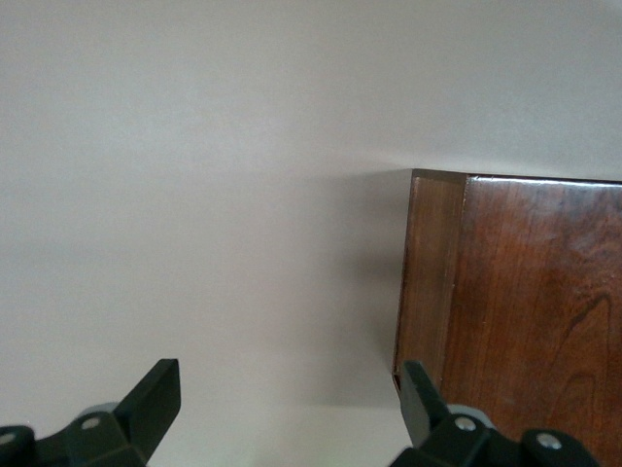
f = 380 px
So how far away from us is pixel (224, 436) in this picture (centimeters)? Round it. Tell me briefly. 66cm or so.
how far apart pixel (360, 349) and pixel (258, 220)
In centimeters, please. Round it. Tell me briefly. About 27cm.
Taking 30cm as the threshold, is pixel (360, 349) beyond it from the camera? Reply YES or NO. YES.
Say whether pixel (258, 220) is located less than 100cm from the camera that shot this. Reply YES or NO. YES.
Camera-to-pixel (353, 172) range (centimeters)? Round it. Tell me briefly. About 57cm from the camera.
